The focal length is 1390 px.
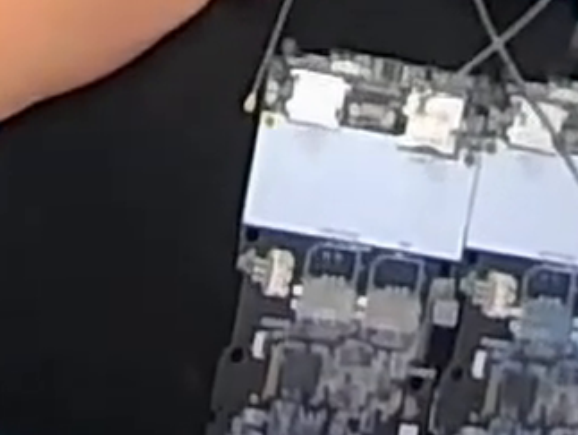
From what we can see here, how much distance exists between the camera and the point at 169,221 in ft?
1.338

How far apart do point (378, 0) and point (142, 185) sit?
87 millimetres

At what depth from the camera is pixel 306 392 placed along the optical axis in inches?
16.24

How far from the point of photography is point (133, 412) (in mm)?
409

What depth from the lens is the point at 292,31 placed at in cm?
40.6

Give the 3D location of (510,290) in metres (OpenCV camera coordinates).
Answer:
(0.066, 0.022, 0.426)

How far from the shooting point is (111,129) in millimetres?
405

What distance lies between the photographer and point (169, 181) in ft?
1.336

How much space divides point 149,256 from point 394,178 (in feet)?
0.248

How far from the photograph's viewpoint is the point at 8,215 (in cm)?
40.2

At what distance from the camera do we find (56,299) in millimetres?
406

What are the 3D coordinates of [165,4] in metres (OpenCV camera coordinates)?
(-0.032, -0.055, 0.362)

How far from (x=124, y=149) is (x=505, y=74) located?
0.378ft

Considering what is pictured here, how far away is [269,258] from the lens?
1.330 feet

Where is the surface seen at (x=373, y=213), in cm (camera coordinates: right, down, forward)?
(2.4, -0.1, 41.5)

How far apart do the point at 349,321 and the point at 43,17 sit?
0.436ft

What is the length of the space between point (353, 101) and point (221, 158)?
4.2cm
